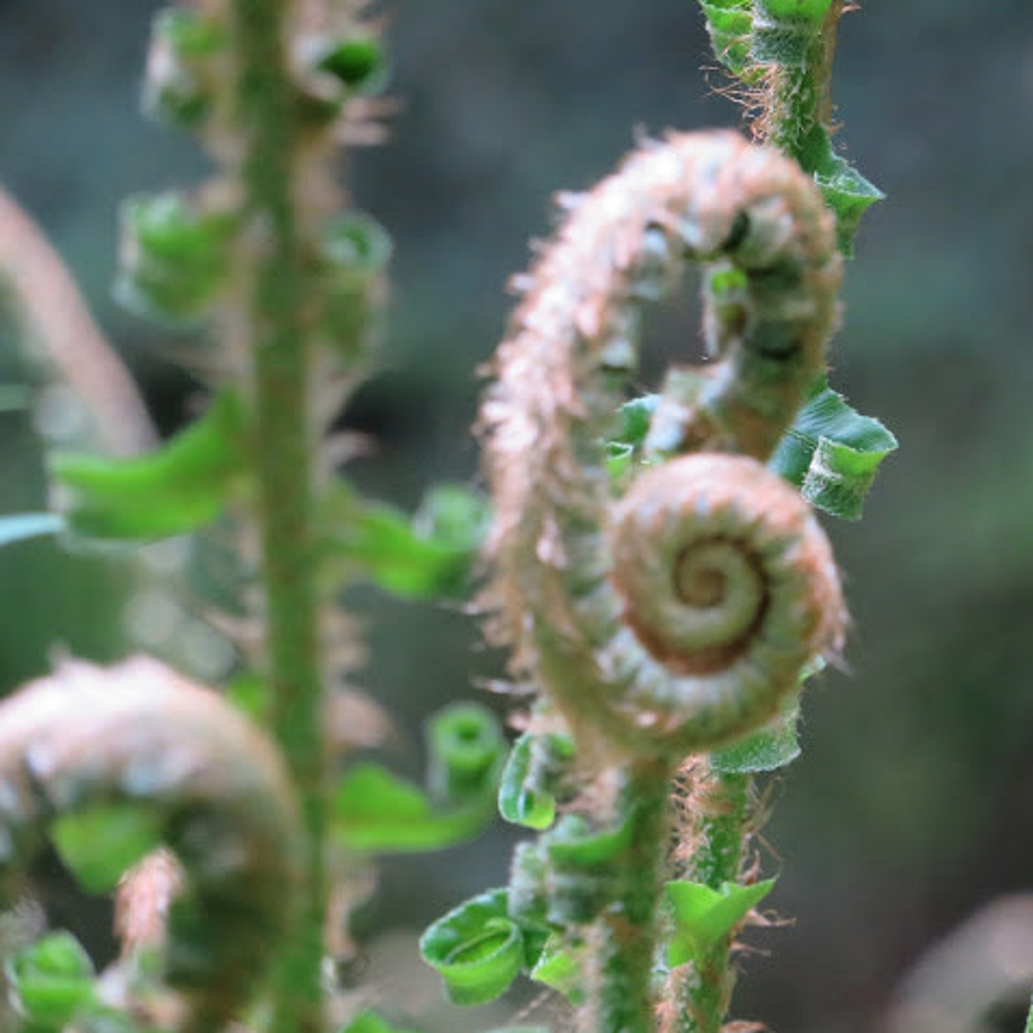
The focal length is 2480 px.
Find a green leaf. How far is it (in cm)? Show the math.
Pixel: (157, 479)
Endpoints: (66, 514), (243, 447)
Apparent span = sqrt((243 - 66)^2 + (514 - 447)^2) = 189 px
Actual span: about 1.9 cm
Depth = focal length * actual span / apparent span = 2480 * 1.9 / 189 = 24.9 cm
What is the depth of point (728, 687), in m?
0.28
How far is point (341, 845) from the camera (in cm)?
25.9
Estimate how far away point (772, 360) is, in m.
0.30
